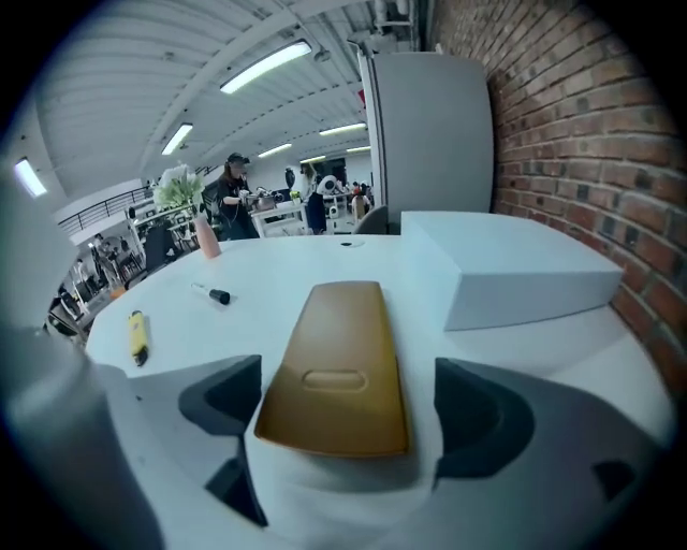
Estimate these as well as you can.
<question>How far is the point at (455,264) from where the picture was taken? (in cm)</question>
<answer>The camera is 10.1 centimetres from the point at (455,264).</answer>
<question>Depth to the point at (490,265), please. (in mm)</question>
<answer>It's 96 millimetres away.</answer>
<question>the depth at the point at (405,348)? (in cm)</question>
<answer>That's 11.9 centimetres.</answer>
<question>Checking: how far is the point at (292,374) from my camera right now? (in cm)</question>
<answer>8.0 centimetres, roughly.</answer>
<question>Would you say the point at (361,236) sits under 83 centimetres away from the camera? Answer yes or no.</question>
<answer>yes</answer>
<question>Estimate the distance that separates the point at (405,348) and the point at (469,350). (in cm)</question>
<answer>5.3 centimetres or so.</answer>
